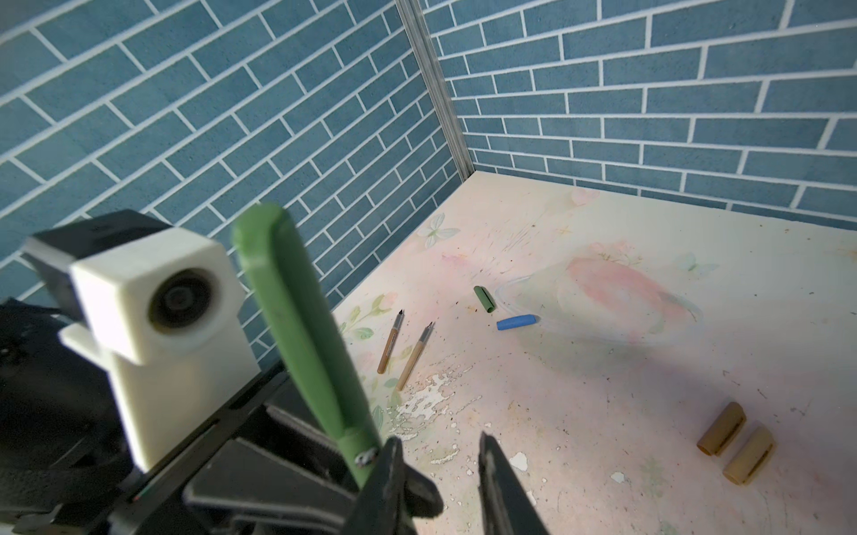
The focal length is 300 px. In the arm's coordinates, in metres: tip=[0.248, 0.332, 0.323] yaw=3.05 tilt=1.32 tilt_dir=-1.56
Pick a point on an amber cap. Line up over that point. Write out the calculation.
Amber cap: at (721, 429)
Going straight down, the gripper lands: below the picture
Gap right in the picture ≈ 0.188 m
Gap up in the picture ≈ 0.088 m
Picture right, in the arm's axes = (cos(yaw), sin(yaw)) = (cos(3.05), sin(3.05)) = (-0.996, 0.091)
Picture up, in the arm's axes = (-sin(yaw), cos(yaw)) = (-0.091, -0.996)
Move = gap right * picture right + gap up * picture up = 0.188 * (-0.996, 0.091) + 0.088 * (-0.091, -0.996) = (-0.195, -0.071) m
New position = tip + move = (0.248, 0.332) + (-0.195, -0.071) = (0.053, 0.261) m
Distance to move = sqrt((-0.195)^2 + (-0.071)^2) = 0.208 m
Already lined up (within 0.02 m)? 0.208 >= 0.02, so no
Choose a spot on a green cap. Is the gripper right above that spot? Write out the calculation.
Green cap: at (483, 299)
Going straight down, the gripper lands: below the picture
Gap right in the picture ≈ -0.024 m
Gap up in the picture ≈ 0.324 m
Picture right, in the arm's axes = (cos(yaw), sin(yaw)) = (cos(3.05), sin(3.05)) = (-0.996, 0.091)
Picture up, in the arm's axes = (-sin(yaw), cos(yaw)) = (-0.091, -0.996)
Move = gap right * picture right + gap up * picture up = -0.024 * (-0.996, 0.091) + 0.324 * (-0.091, -0.996) = (-0.006, -0.325) m
New position = tip + move = (0.248, 0.332) + (-0.006, -0.325) = (0.242, 0.007) m
Distance to move = sqrt((-0.006)^2 + (-0.325)^2) = 0.325 m
Lined up (within 0.02 m)? 0.325 >= 0.02, so no
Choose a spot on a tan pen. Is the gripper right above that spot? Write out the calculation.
Tan pen: at (415, 357)
Going straight down, the gripper lands: below the picture
Gap right in the picture ≈ -0.154 m
Gap up in the picture ≈ 0.256 m
Picture right, in the arm's axes = (cos(yaw), sin(yaw)) = (cos(3.05), sin(3.05)) = (-0.996, 0.091)
Picture up, in the arm's axes = (-sin(yaw), cos(yaw)) = (-0.091, -0.996)
Move = gap right * picture right + gap up * picture up = -0.154 * (-0.996, 0.091) + 0.256 * (-0.091, -0.996) = (0.130, -0.269) m
New position = tip + move = (0.248, 0.332) + (0.130, -0.269) = (0.378, 0.063) m
Distance to move = sqrt(0.130^2 + (-0.269)^2) = 0.299 m
Lined up (within 0.02 m)? 0.299 >= 0.02, so no
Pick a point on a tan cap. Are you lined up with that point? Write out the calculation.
Tan cap: at (748, 455)
Going straight down, the gripper lands: below the picture
Gap right in the picture ≈ 0.195 m
Gap up in the picture ≈ 0.064 m
Picture right, in the arm's axes = (cos(yaw), sin(yaw)) = (cos(3.05), sin(3.05)) = (-0.996, 0.091)
Picture up, in the arm's axes = (-sin(yaw), cos(yaw)) = (-0.091, -0.996)
Move = gap right * picture right + gap up * picture up = 0.195 * (-0.996, 0.091) + 0.064 * (-0.091, -0.996) = (-0.200, -0.046) m
New position = tip + move = (0.248, 0.332) + (-0.200, -0.046) = (0.048, 0.286) m
Distance to move = sqrt((-0.200)^2 + (-0.046)^2) = 0.205 m
Lined up (within 0.02 m)? 0.205 >= 0.02, so no
